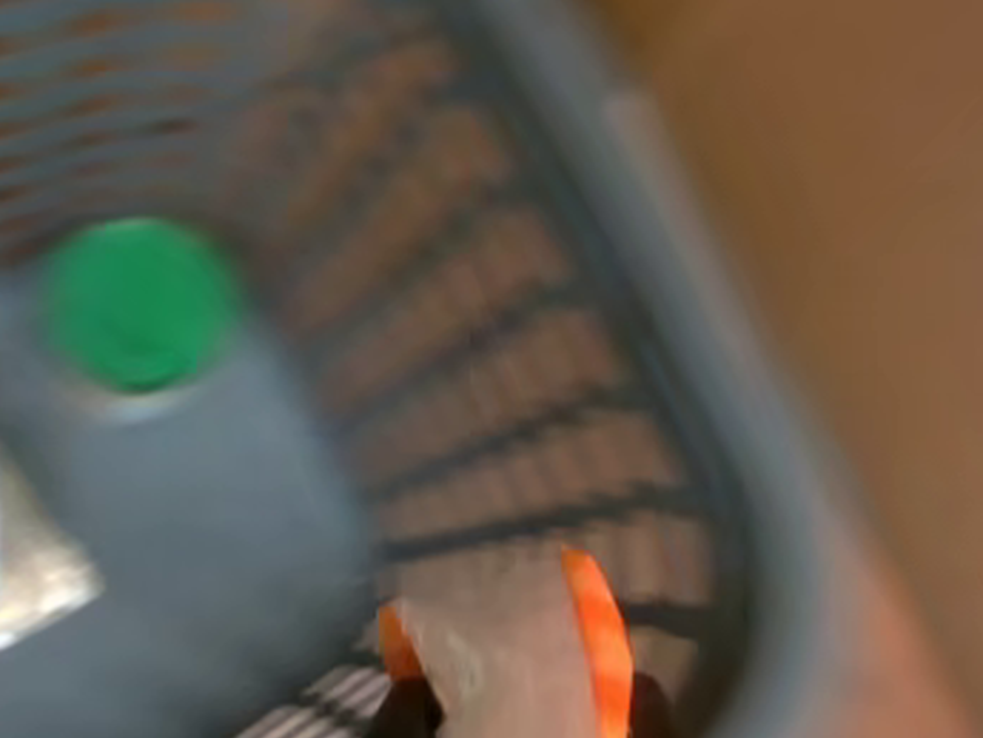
The green cap: how wide, in centimeters? Format: JSON
=> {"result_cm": 7.0}
